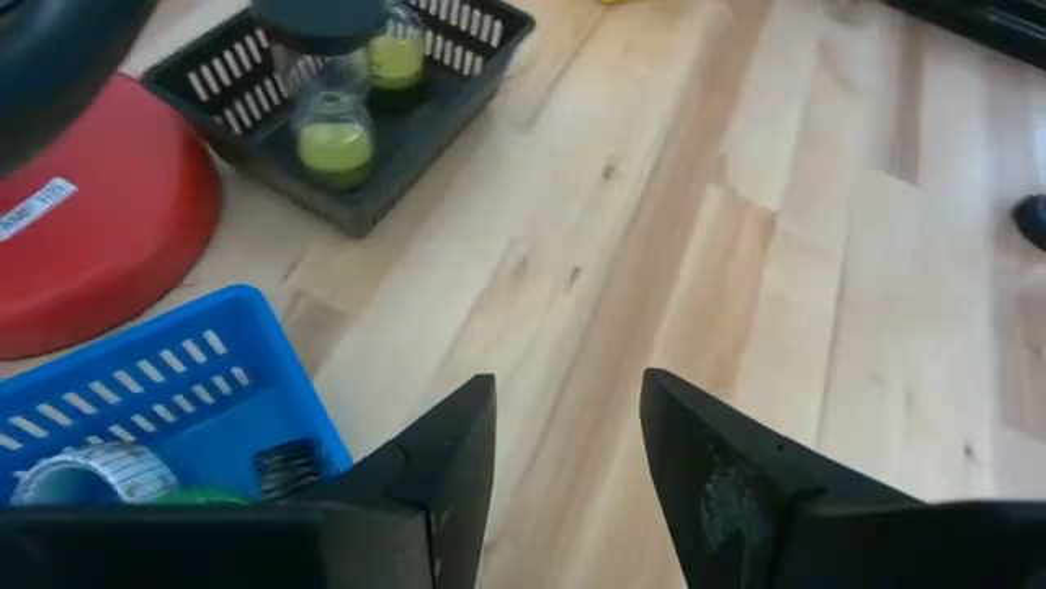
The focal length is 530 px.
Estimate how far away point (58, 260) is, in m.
0.203
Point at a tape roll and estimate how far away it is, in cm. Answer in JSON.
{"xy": [74, 480], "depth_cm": 17.2}
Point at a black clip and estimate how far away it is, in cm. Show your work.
Location: (290, 468)
Opposite edges: (258, 478), (318, 458)
Apparent span = sqrt((318 - 258)^2 + (478 - 458)^2) = 63 px
Actual span: about 2.0 cm
Distance from the camera = focal length * actual span / apparent span = 530 * 2.0 / 63 = 16.8 cm
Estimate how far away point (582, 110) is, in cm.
33.0
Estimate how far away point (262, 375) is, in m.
0.211
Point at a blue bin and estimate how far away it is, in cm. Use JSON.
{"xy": [156, 393], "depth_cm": 18.6}
